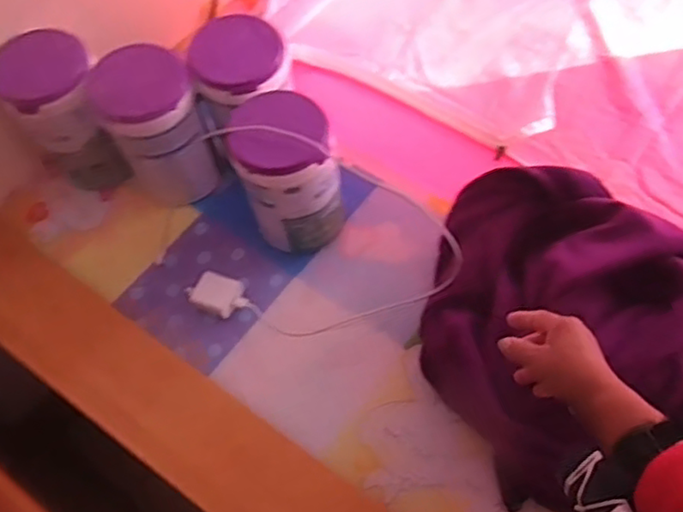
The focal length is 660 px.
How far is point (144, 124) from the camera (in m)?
0.844
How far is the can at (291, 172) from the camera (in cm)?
87.0
